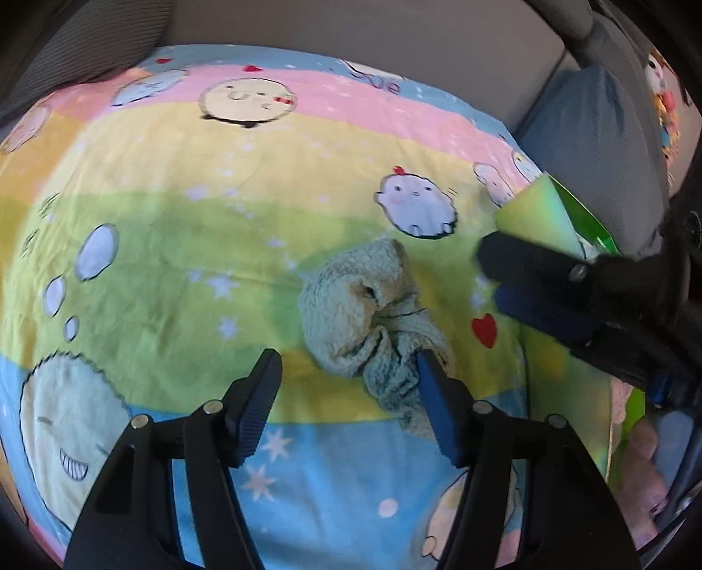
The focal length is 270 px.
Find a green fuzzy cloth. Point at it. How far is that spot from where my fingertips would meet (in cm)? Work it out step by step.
Where the fingertips would meet: pixel (351, 356), depth ~ 13.1 cm
Green fuzzy cloth: pixel (367, 307), depth ~ 11.2 cm
Ahead = object depth - fingertip depth = 11.2 - 13.1 = -1.9 cm
Right of the fingertips ~ 0.7 cm
Down from the fingertips ~ -2.6 cm
Distance = sqrt(ahead**2 + right**2 + down**2) = sqrt((-1.9)**2 + 0.7**2 + (-2.6)**2) = 3.3 cm
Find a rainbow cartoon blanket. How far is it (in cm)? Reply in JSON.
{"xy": [185, 246], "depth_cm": 12.5}
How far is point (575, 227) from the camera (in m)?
0.226
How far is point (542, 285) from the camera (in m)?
0.072
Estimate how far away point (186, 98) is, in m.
0.176
